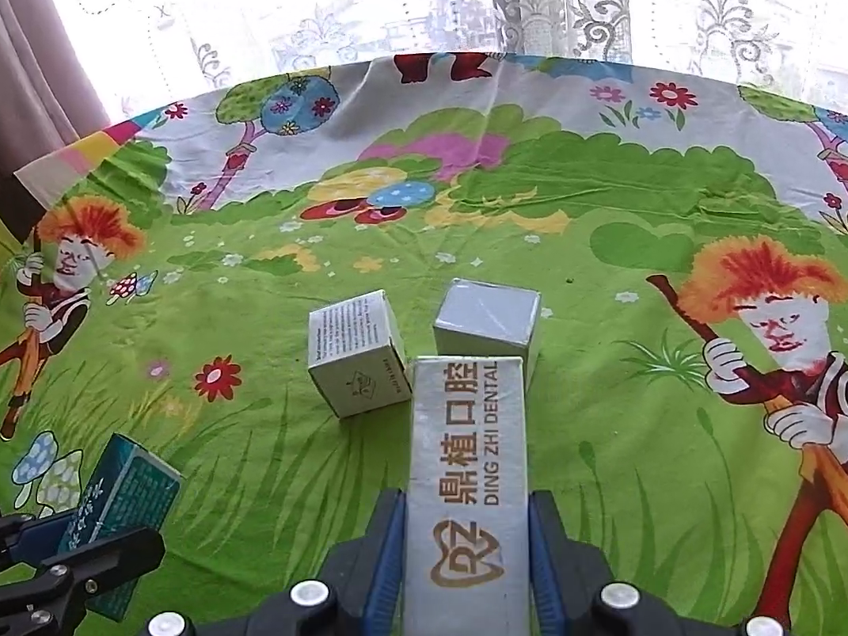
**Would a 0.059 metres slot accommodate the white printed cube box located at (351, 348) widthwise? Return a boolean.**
True

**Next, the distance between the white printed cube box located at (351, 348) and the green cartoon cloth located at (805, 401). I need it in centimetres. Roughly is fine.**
23 centimetres

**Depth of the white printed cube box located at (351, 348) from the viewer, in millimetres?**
211 millimetres

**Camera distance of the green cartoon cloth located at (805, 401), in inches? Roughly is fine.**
8 inches

